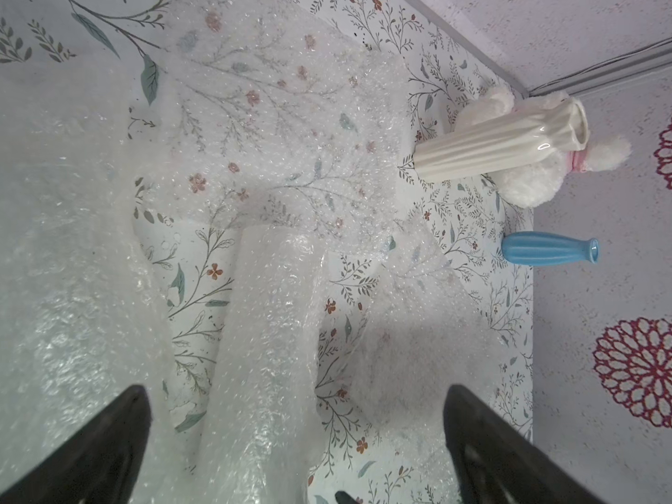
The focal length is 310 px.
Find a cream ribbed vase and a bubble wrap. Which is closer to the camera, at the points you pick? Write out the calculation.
Cream ribbed vase: at (519, 138), depth ≈ 34.6 cm
Bubble wrap: at (262, 437), depth ≈ 23.5 cm
Depths: 23.5 < 34.6
Answer: bubble wrap
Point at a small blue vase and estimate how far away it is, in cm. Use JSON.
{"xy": [528, 247], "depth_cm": 55.2}
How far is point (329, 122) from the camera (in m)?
0.366
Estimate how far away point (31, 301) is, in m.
0.159
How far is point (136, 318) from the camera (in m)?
0.197
